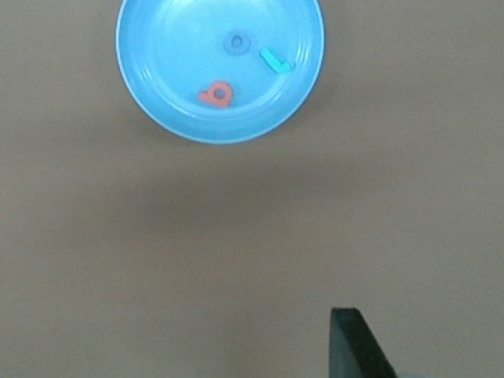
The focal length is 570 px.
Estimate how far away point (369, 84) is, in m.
0.565
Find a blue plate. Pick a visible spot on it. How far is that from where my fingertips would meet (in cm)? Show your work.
Where the fingertips would meet: pixel (165, 320), depth ≈ 16.4 cm
Blue plate: pixel (220, 22), depth ≈ 55.2 cm
Forward = object depth - fingertip depth = 55.2 - 16.4 = 38.8 cm
Right of the fingertips ≈ 2.9 cm
Down from the fingertips ≈ -14.3 cm
Distance = sqrt(forward^2 + right^2 + down^2) = sqrt(38.8^2 + 2.9^2 + (-14.3)^2) = 41.5 cm
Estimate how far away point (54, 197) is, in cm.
59.9
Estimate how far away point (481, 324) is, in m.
0.615
